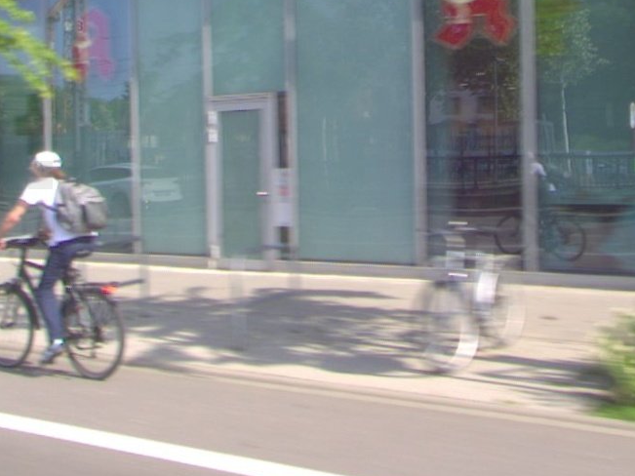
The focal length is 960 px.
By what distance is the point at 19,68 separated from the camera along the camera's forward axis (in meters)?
11.9

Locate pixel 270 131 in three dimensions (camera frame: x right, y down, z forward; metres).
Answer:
(-0.64, -1.44, 13.37)

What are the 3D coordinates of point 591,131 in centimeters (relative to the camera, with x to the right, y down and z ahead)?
(320, -120, 1091)

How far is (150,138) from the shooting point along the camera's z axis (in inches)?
580

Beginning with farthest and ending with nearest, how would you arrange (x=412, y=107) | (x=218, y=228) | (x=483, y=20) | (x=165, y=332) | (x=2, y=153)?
(x=483, y=20) → (x=2, y=153) → (x=218, y=228) → (x=412, y=107) → (x=165, y=332)

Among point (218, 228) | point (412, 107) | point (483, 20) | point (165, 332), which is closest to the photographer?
point (165, 332)

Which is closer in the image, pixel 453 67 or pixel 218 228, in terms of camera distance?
pixel 218 228

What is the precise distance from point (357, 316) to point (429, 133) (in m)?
3.13

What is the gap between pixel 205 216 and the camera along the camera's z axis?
1416cm

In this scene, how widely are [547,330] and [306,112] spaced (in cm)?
533

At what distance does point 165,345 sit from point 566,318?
12.6 ft

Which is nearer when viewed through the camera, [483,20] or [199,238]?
[199,238]

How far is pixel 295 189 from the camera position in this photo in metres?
13.2

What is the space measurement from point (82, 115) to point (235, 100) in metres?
7.96

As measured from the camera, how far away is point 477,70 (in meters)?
68.1

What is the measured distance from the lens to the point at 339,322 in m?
9.80

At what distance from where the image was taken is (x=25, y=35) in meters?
11.5

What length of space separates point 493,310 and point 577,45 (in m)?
24.2

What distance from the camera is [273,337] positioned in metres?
9.16

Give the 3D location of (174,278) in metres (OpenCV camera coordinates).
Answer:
(-1.91, 0.51, 13.18)

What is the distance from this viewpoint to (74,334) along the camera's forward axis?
25.6ft

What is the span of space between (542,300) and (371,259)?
2895mm

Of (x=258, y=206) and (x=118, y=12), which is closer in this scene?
(x=258, y=206)
